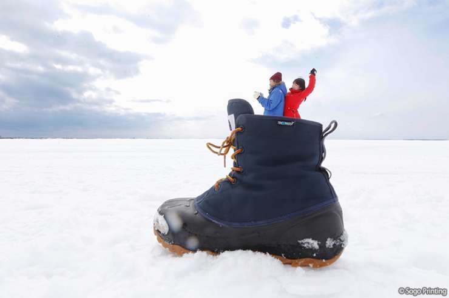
Tell me the distance from the viewpoint to the boot sole. Answer in a sentence. Looking through the camera, the boot sole is about 479 mm away.
Does the brown shoelace lie farther from the camera than the spot at (313, 217)? Yep.
Measure how far the brown shoelace located at (224, 152) and the boot sole located at (282, 259) are from each other. Answer in a sentence. Measured point to point, the brown shoelace located at (224, 152) and the boot sole located at (282, 259) are 199 mm apart.
How far off is the navy blue boot shaft from whoever took this picture? Answer in a sentence. The depth of the navy blue boot shaft is 497 mm.
The spot at (332, 228): less than 200 mm from camera? Nope.
How far away does the spot at (254, 212) sit from the point where this was shot? Answer in a sentence. The depth at the spot at (254, 212) is 490 mm.
